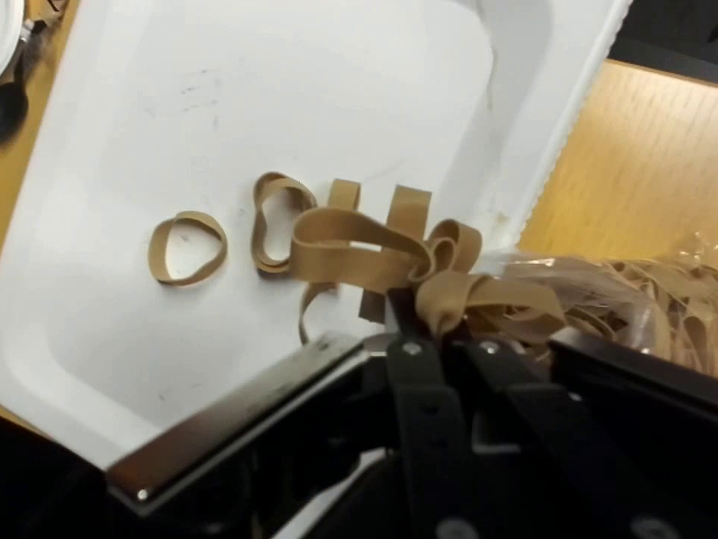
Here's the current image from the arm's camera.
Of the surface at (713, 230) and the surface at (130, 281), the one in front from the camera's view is the surface at (130, 281).
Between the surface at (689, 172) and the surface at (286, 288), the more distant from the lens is the surface at (689, 172).
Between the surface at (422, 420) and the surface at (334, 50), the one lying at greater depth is the surface at (334, 50).
